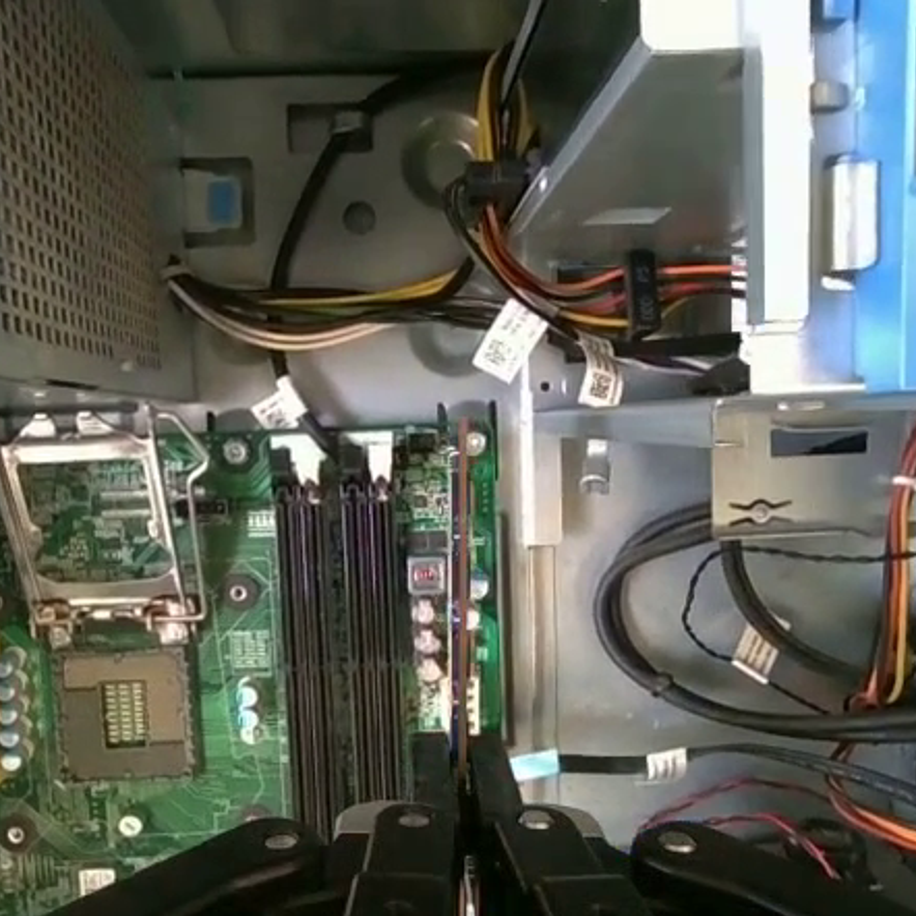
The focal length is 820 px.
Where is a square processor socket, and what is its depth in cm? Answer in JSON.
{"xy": [125, 713], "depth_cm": 25.5}
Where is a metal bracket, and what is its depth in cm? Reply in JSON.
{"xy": [154, 602], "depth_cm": 24.8}
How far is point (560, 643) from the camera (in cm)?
27.4
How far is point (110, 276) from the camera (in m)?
0.18
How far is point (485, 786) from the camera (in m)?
0.13
